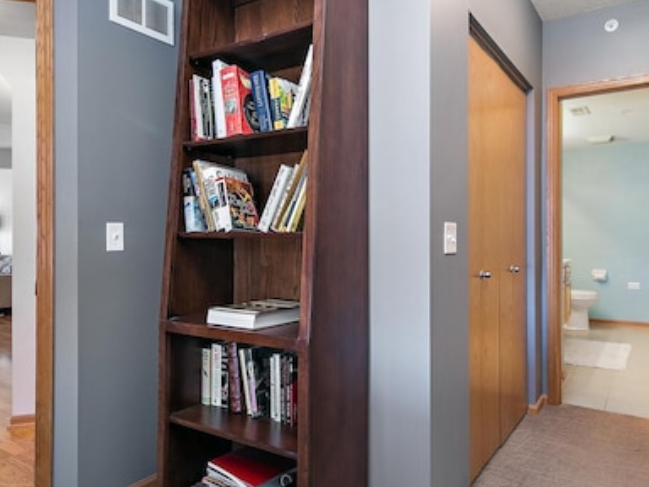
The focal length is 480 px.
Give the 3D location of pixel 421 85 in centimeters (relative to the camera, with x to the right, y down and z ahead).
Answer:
(32, -52, 155)

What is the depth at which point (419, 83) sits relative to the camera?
1555mm

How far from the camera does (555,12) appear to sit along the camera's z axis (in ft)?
9.49

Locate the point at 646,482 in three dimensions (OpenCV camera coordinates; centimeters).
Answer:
(143, 106, 199)

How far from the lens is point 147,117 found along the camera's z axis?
83.2 inches

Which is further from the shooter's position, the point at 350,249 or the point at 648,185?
the point at 648,185

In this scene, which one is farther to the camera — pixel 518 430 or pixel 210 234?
pixel 518 430

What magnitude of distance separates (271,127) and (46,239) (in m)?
0.93

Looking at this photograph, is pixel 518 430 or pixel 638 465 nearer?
pixel 638 465

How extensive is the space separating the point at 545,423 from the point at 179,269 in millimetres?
2251

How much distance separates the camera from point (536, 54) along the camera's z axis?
2911mm

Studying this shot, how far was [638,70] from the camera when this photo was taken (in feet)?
8.87

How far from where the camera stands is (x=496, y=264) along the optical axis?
230cm

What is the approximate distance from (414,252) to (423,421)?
56cm

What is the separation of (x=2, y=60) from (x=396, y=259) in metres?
2.80

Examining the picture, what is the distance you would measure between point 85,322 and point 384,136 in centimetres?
132

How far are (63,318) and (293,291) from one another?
2.80ft

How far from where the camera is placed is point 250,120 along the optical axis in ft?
5.75

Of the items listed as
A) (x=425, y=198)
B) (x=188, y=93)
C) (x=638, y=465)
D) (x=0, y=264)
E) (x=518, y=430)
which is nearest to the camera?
(x=425, y=198)

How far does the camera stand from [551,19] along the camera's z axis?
298 cm

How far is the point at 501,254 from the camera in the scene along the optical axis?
7.82ft

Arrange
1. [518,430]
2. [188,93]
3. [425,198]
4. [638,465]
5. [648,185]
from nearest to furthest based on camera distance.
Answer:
[425,198] → [188,93] → [638,465] → [518,430] → [648,185]

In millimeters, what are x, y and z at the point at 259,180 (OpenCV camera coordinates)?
(-257, -258, 1986)
